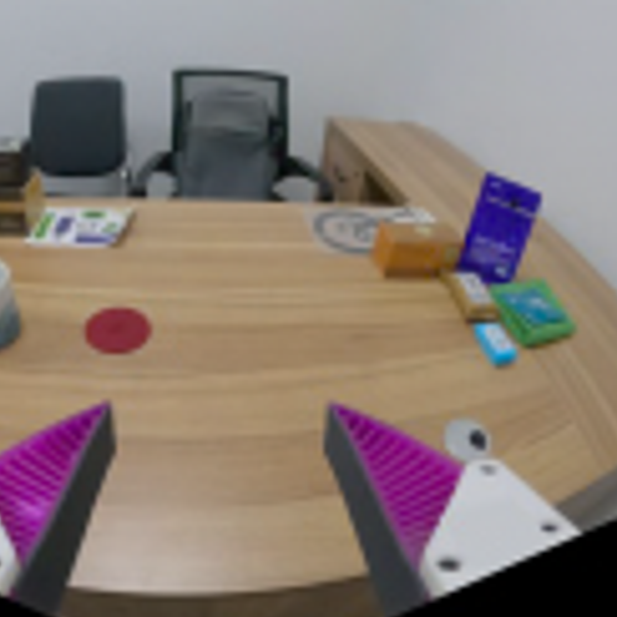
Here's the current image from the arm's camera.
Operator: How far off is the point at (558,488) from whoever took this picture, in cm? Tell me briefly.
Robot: That's 46.3 cm.
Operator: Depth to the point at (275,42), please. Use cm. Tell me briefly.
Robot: Roughly 165.9 cm from the viewpoint.
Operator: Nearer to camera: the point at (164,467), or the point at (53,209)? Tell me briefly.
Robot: The point at (164,467) is nearer the lens.
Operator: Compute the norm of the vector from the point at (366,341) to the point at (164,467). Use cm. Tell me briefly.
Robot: About 33.3 cm apart.
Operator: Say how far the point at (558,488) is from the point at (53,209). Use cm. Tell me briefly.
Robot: That's roughly 98.3 cm.
